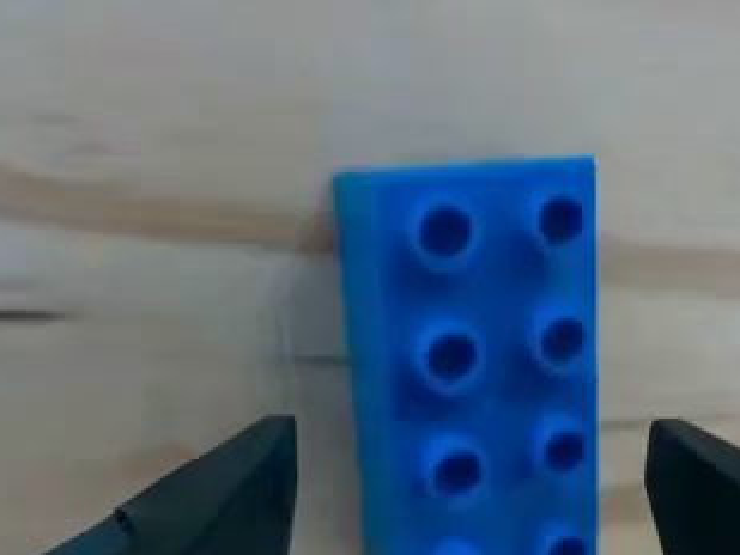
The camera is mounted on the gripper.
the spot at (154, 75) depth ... 10.7 cm
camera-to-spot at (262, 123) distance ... 11.2 cm
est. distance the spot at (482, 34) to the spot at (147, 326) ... 6.5 cm
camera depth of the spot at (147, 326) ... 11.1 cm
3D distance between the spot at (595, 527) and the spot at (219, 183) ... 7.4 cm
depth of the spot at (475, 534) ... 10.8 cm
